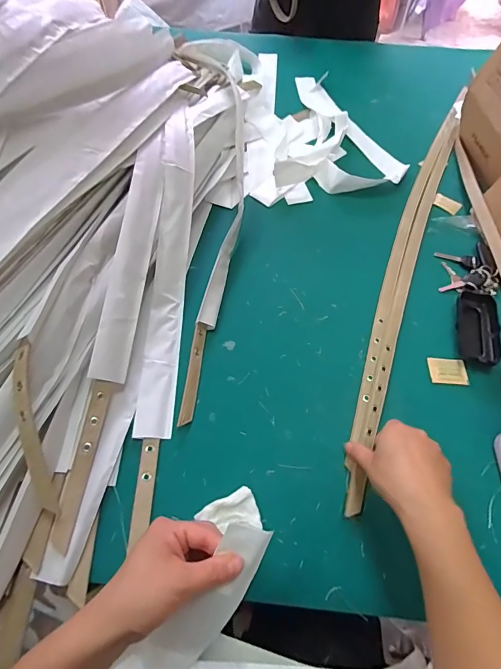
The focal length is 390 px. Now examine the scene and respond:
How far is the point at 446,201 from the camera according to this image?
0.694 metres

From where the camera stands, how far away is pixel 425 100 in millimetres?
854

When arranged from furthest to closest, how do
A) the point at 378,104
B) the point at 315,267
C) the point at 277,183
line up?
1. the point at 378,104
2. the point at 277,183
3. the point at 315,267

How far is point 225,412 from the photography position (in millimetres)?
493

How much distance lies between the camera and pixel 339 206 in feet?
2.219

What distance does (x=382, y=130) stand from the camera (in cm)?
79.4

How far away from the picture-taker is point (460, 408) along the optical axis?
495 mm

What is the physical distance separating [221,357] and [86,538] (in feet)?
0.805

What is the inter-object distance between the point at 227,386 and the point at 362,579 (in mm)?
251

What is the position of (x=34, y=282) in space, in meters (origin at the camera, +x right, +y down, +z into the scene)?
(-0.251, -0.063, 0.461)

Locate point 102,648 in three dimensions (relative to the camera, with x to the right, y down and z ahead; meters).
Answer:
(-0.109, 0.232, 0.311)

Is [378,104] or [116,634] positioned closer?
[116,634]

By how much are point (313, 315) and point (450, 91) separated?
0.727 metres

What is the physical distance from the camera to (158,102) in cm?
59.3

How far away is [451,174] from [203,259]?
1.696 feet

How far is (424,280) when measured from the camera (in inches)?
23.33

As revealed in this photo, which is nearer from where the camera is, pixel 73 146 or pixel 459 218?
pixel 73 146

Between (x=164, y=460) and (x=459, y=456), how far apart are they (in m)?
0.349

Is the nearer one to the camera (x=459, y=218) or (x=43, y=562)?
(x=43, y=562)

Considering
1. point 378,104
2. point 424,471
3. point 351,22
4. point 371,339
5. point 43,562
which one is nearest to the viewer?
point 424,471

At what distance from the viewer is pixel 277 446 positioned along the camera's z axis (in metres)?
0.472

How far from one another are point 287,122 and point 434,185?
32.3 centimetres

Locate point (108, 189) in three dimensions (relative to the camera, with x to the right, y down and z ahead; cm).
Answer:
(-19.7, -20.6, 54.0)
